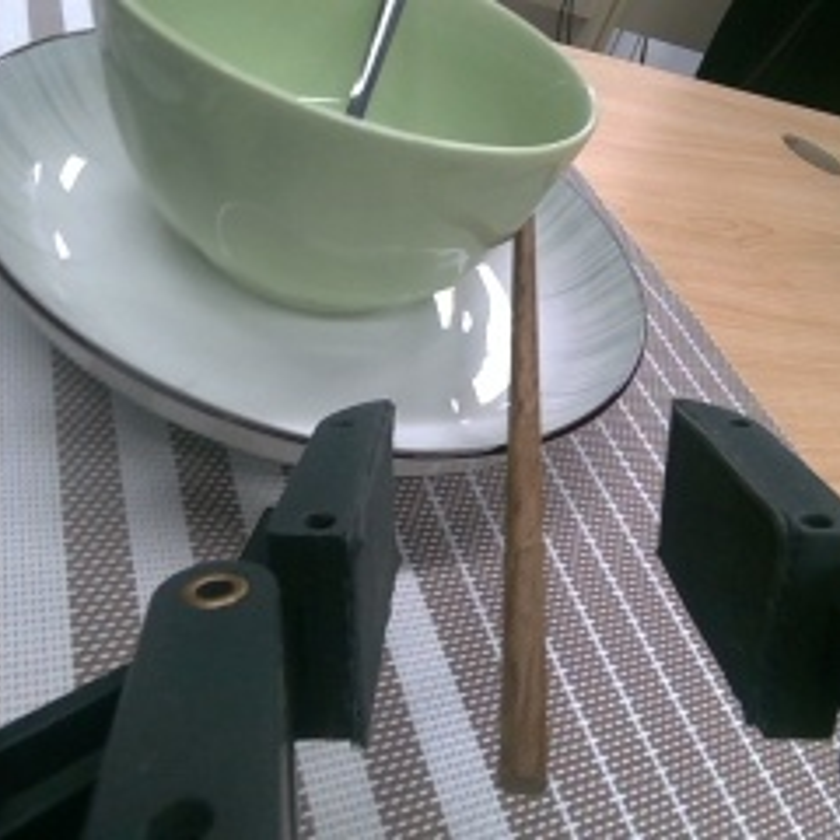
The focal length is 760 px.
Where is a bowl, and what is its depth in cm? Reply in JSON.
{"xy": [344, 211], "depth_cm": 15.5}
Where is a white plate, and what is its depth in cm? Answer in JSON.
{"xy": [243, 365], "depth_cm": 18.1}
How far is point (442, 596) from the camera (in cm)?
16.6
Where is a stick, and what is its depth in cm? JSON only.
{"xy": [526, 673], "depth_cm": 11.4}
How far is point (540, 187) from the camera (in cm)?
17.2
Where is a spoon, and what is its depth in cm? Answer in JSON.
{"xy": [362, 92], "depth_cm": 21.2}
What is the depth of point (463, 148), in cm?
14.5
